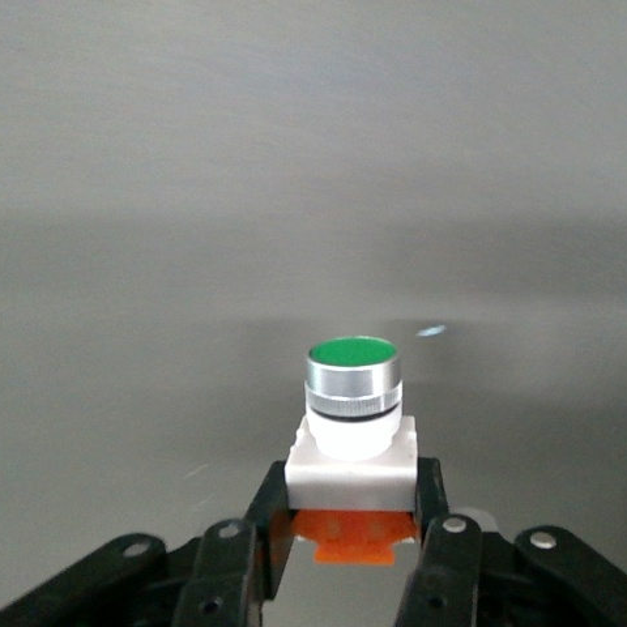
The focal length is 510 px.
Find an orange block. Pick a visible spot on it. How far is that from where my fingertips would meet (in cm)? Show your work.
Where the fingertips would meet: pixel (356, 510), depth ≈ 16.4 cm
Orange block: pixel (348, 536), depth ≈ 14.4 cm
Ahead = object depth − fingertip depth = 14.4 − 16.4 = -2.0 cm
Right of the fingertips ≈ -0.1 cm
Down from the fingertips ≈ 0.0 cm
Total distance = √(ahead² + right² + down²) = √((-2.0)² + (-0.1)² + 0.0²) = 2.0 cm
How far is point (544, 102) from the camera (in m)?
0.176
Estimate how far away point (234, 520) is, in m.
0.120
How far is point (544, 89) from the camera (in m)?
0.174
